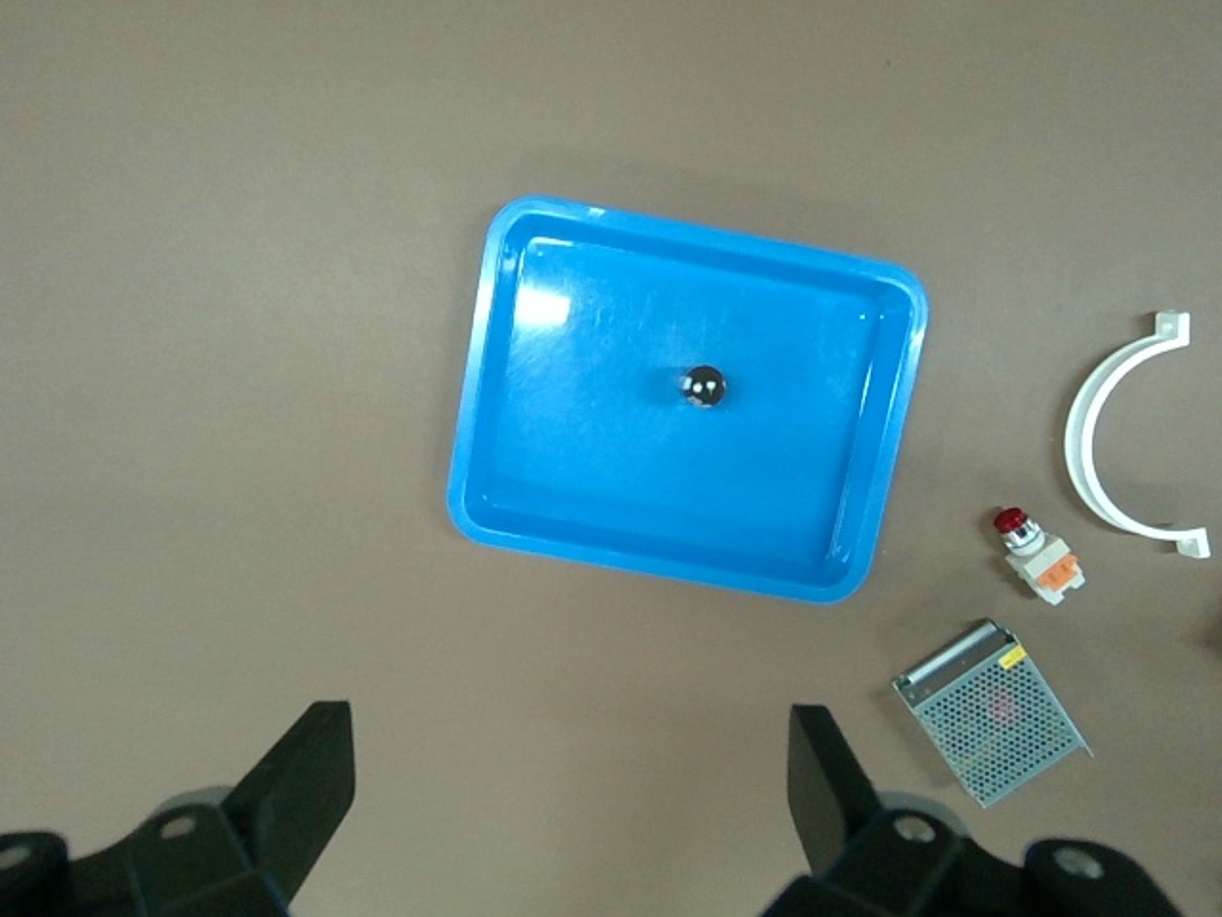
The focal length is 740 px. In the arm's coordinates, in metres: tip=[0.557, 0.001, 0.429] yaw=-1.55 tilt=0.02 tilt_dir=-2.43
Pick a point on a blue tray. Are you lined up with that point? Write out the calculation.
Blue tray: pixel (587, 463)
Going straight down, the gripper lands at: (598, 488)
Gap right in the picture ≈ -0.009 m
Gap up in the picture ≈ 0.021 m
Picture right, in the arm's axes = (cos(yaw), sin(yaw)) = (cos(-1.55), sin(-1.55)) = (0.021, -1.000)
Picture up, in the arm's axes = (-sin(yaw), cos(yaw)) = (1.000, 0.021)
Move = gap right × picture right + gap up × picture up = -0.009 × (0.021, -1.000) + 0.021 × (1.000, 0.021) = (0.021, 0.009) m
New position = tip + move = (0.557, 0.001) + (0.021, 0.009) = (0.578, 0.010) m
Distance to move = √(0.021² + 0.009²) = 0.023 m
Lined up (within 0.02 m)? 0.023 ≥ 0.02, so no
